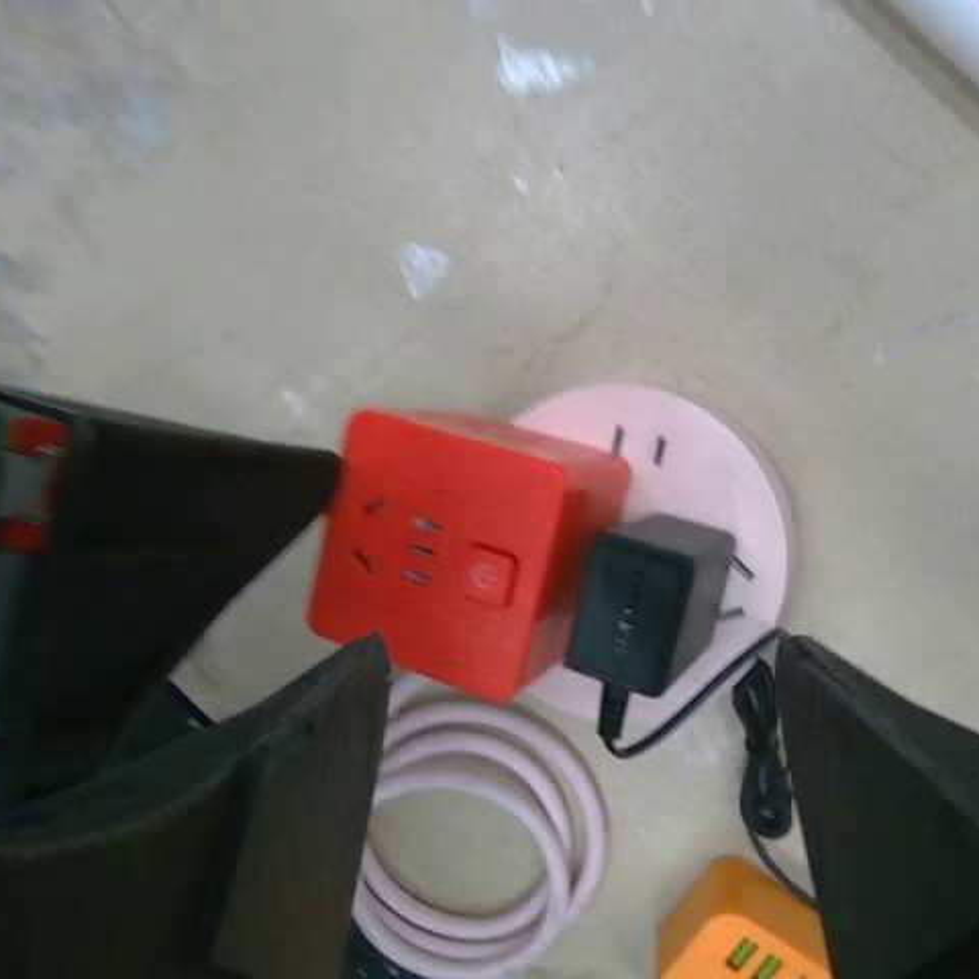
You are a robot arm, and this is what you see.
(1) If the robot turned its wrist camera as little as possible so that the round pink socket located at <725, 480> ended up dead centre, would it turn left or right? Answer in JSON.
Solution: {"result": "right"}
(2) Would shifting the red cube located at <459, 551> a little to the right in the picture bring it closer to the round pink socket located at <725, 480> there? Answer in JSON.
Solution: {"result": "yes"}
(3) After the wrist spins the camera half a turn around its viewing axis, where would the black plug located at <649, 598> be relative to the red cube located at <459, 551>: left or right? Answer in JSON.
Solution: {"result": "left"}
